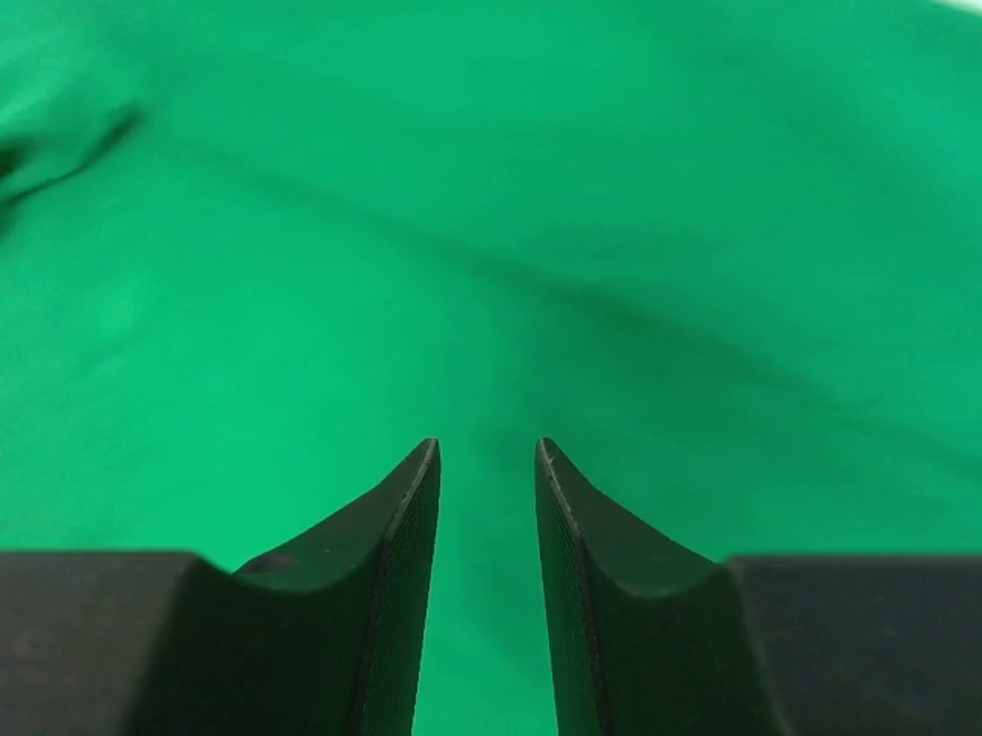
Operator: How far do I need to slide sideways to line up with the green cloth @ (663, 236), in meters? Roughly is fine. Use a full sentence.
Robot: To line the gripper up with the green cloth @ (663, 236), it needs to move 0.05m right.
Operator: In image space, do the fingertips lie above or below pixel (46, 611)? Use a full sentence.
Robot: The fingertips appear above pixel (46, 611) in the picture.
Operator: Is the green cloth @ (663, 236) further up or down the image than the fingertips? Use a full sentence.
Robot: The green cloth @ (663, 236) is further up in the image.
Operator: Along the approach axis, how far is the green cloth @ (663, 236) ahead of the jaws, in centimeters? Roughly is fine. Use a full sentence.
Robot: Along where the gripper points, the separation between its tips and the green cloth @ (663, 236) is 6cm.
